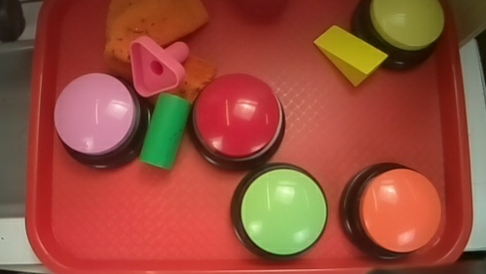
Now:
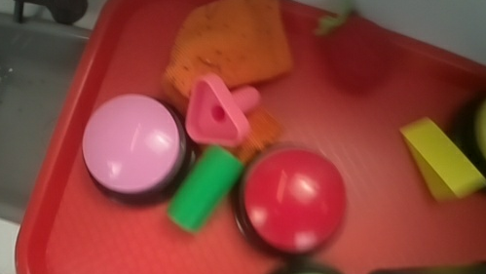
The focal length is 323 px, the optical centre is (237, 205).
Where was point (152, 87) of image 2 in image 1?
[98, 66]
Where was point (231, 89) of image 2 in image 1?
[162, 46]
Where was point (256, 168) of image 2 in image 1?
[201, 101]
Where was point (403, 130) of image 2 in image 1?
[316, 41]
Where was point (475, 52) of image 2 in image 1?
out of view
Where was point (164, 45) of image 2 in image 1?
[98, 31]
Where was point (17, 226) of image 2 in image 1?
[22, 219]
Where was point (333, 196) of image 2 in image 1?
[268, 105]
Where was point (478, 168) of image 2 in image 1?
[384, 51]
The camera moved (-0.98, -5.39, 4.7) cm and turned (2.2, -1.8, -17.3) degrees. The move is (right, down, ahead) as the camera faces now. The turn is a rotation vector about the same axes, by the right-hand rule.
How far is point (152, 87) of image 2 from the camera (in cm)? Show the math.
In image 1: (98, 66)
Lens distortion: small
With the camera's turn undone = (98, 66) rotated by (-2.2, 1.8, 17.3) degrees = (156, 49)
Shift in y = 49 − 87 = -38 px
Pixels from centre = 49 − 205 = -156 px
Depth = (focal length × move down − pixels from centre × move ahead) / shift = (323 × (-5.39) − (-156) × 4.7) / (-38) = (-1740.97 − (-733.2)) / (-38) = -1007.77 / (-38) = 26.5 cm
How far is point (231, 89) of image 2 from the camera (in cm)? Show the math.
In image 1: (162, 46)
Lens distortion: small
With the camera's turn undone = (162, 46) rotated by (-2.2, 1.8, 17.3) degrees = (221, 48)
Shift in y = 48 − 89 = -41 px
Pixels from centre = 48 − 205 = -157 px
Depth = (focal length × move down − pixels from centre × move ahead) / shift = (323 × (-5.39) − (-157) × 4.7) / (-41) = (-1740.97 − (-737.9)) / (-41) = -1003.07 / (-41) = 24.5 cm
